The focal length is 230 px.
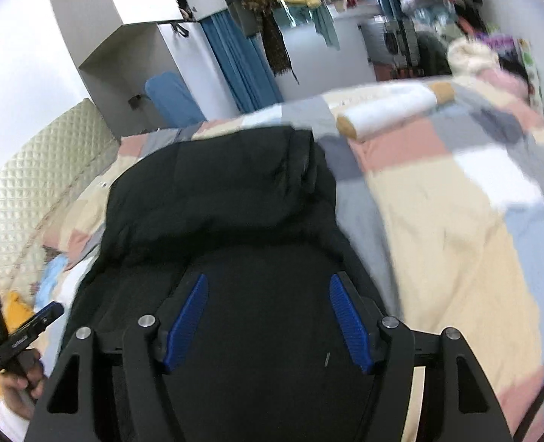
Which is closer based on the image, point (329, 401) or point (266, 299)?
point (329, 401)

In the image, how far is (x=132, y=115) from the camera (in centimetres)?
130.0

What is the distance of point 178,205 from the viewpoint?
0.298 m

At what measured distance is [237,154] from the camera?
0.304 meters

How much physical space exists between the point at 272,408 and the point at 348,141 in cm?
48.8

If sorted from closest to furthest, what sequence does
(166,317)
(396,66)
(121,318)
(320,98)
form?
(166,317), (121,318), (320,98), (396,66)

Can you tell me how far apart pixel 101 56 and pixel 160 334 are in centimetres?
172.7

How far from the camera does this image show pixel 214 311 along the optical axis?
25.4 cm

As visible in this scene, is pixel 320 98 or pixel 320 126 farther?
pixel 320 98

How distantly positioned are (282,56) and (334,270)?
54.66 inches

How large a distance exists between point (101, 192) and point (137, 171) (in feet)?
1.980

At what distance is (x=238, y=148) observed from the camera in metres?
0.306

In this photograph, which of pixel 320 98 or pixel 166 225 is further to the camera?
pixel 320 98

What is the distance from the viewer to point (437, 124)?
429 millimetres

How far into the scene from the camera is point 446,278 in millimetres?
216

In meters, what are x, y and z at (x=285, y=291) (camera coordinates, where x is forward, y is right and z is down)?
(0.256, 0.016, 0.080)

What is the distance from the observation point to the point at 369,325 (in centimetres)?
7.4

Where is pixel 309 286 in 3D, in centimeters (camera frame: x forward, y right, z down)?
(25.3, 4.2, 7.3)

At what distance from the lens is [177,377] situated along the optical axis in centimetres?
19.5

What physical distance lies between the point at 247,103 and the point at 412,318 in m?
2.221

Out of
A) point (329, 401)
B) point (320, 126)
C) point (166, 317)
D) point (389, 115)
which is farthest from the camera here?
point (320, 126)

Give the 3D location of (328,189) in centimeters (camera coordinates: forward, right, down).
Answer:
(34.1, 8.5, -4.6)

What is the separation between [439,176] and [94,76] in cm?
176.2
